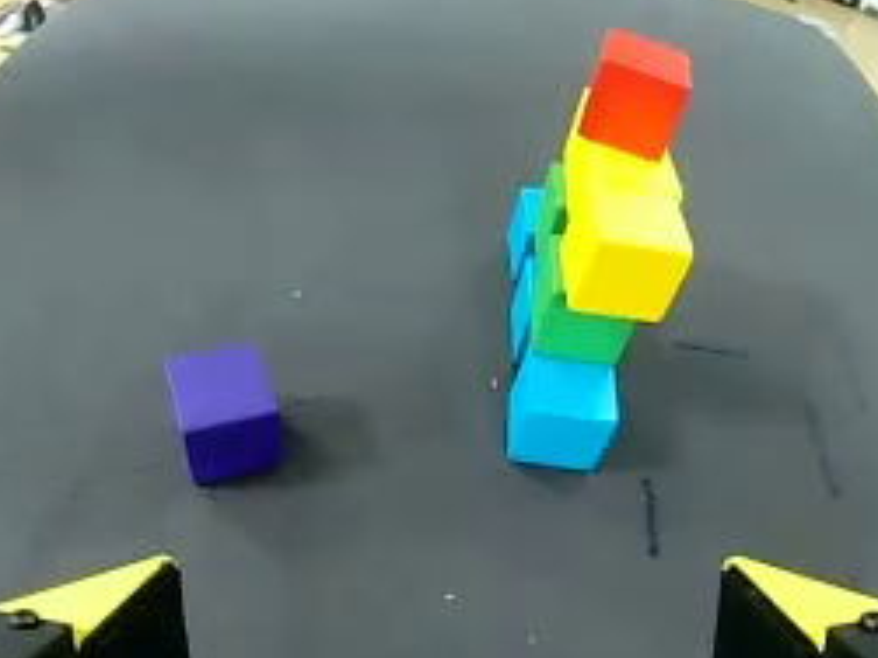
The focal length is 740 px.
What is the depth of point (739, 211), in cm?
39.5
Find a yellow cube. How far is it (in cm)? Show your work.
Location: (631, 250)
Opposite edges: (612, 317), (634, 189)
Span in the image = √((634 − 612)² + (317 − 189)²) = 130 px
Physical span ≈ 3.9 cm
Depth = focal length × physical span ÷ span in the image = 740 × 3.9 ÷ 130 = 22.2 cm
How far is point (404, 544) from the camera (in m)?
0.221
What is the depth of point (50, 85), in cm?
36.9
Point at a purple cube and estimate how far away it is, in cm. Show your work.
Location: (225, 404)
Opposite edges: (213, 352), (240, 475)
Span in the image = √((240 − 213)² + (475 − 352)²) = 126 px
Physical span ≈ 3.9 cm
Depth = focal length × physical span ÷ span in the image = 740 × 3.9 ÷ 126 = 22.9 cm
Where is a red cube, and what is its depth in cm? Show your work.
Location: (638, 99)
Opposite edges: (594, 80), (684, 110)
Span in the image = √((684 − 594)² + (110 − 80)²) = 95 px
Physical span ≈ 3.0 cm
Depth = focal length × physical span ÷ span in the image = 740 × 3.0 ÷ 95 = 23.4 cm
